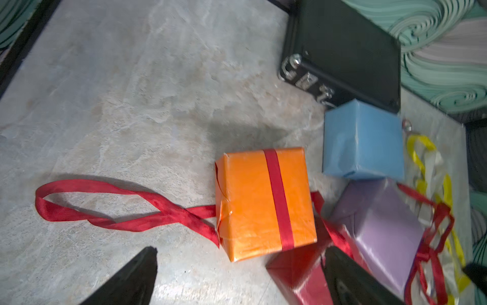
Prompt: For alignment with the light blue box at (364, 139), what lateral step should the arm take? (Unit: m)
Response: Best guess: 0.233 m right.

Prompt: What forward distance along the gripper's pointing direction separates the fingertips from the light blue box? (Unit: m)
Response: Looks like 0.236 m.

